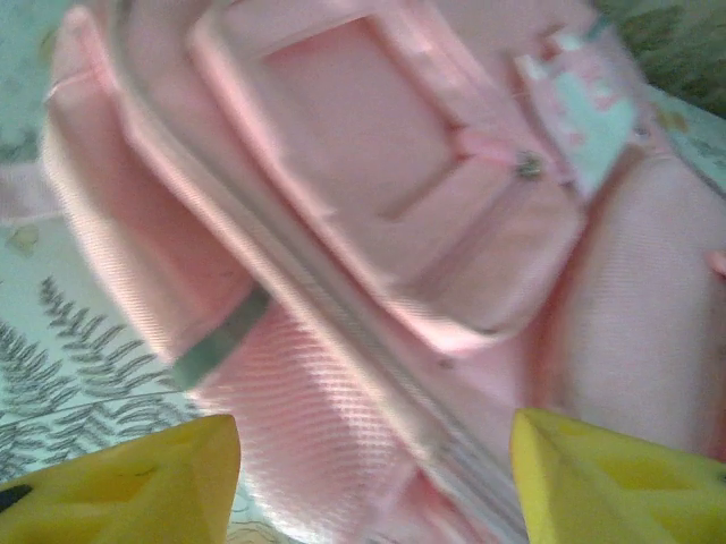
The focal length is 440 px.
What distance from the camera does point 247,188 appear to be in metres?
0.142

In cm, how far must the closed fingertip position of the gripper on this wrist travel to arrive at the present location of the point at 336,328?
5.1

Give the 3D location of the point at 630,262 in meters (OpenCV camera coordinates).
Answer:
(0.131, -0.005, 0.217)

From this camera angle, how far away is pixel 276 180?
5.69 inches

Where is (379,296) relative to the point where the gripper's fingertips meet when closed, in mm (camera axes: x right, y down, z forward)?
(2, -27, 53)

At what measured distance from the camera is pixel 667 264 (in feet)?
0.765

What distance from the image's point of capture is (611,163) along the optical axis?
245 millimetres

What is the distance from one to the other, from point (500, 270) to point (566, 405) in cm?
5.9

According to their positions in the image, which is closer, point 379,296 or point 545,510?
point 545,510

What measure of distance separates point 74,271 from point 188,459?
142mm

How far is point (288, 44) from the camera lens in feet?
0.521

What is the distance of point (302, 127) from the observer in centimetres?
15.2

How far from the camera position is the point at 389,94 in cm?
18.6

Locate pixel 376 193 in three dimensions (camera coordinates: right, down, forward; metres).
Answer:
(0.003, -0.029, 0.162)

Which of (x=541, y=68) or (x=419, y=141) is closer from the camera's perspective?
(x=419, y=141)

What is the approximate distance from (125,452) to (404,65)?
0.596 ft

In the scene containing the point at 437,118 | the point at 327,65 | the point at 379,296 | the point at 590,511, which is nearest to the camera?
the point at 590,511

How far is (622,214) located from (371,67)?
148mm

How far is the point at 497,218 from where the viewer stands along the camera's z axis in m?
0.178

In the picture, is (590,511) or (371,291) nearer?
(590,511)

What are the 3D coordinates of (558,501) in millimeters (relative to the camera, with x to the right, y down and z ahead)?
(31, 37, 72)

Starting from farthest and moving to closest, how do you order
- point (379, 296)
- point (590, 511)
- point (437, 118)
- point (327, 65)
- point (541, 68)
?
point (541, 68) → point (437, 118) → point (327, 65) → point (379, 296) → point (590, 511)

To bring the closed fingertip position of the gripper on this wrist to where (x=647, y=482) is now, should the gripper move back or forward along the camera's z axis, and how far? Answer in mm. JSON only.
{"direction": "back", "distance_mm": 23}

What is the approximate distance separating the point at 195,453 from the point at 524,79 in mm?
238

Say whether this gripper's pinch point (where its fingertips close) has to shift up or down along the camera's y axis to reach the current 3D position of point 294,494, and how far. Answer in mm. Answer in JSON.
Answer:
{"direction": "down", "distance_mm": 38}

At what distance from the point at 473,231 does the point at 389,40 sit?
9.5cm

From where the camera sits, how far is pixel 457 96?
0.650 feet
